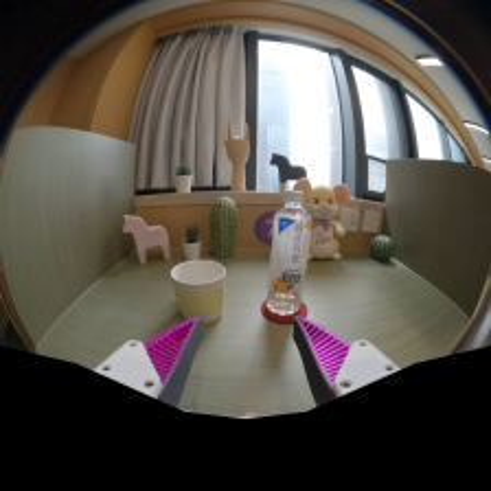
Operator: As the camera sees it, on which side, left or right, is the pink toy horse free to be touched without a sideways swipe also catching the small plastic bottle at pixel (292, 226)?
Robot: left
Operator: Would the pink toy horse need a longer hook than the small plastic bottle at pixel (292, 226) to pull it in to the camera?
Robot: yes
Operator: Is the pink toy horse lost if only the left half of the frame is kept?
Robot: no
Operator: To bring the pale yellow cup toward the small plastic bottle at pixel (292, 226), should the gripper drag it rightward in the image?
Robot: yes
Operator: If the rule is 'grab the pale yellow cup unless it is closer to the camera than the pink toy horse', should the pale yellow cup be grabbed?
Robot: no
